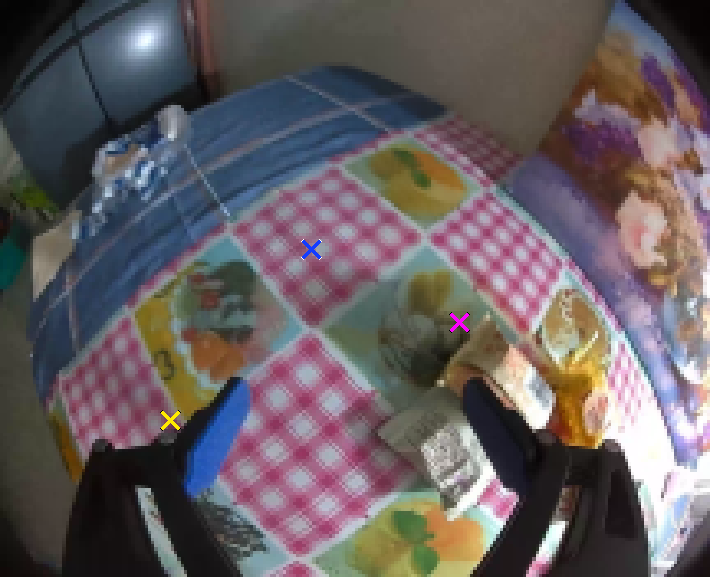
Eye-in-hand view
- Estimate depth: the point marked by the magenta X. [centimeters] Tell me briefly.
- 20.0 centimeters.
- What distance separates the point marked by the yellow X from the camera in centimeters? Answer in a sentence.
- The camera is 15.5 centimeters from the point marked by the yellow X.
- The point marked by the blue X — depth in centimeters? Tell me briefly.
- Approximately 21.6 centimeters.
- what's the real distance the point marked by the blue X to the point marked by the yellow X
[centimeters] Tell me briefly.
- Close to 17.7 centimeters.
